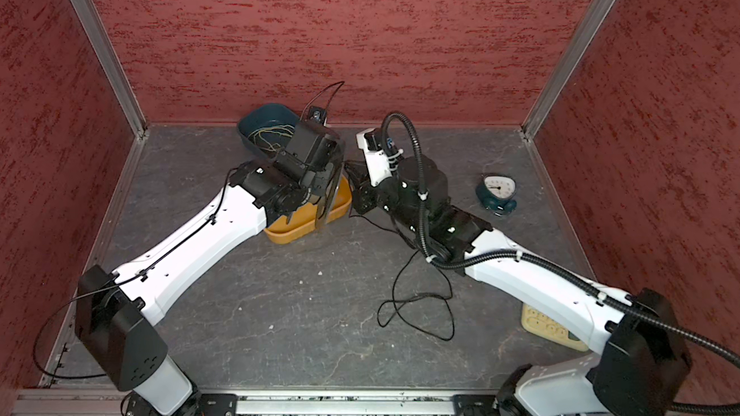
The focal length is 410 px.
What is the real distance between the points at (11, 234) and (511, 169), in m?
1.18
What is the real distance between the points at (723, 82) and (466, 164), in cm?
55.6
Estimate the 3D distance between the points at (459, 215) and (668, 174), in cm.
49.8
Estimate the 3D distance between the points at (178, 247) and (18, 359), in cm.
59.1
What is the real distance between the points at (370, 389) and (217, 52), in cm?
86.1
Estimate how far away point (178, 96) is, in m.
1.20
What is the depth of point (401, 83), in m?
1.14
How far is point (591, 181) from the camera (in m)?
1.00
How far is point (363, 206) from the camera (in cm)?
70.5
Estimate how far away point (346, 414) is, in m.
0.77
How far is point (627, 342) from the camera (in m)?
0.41
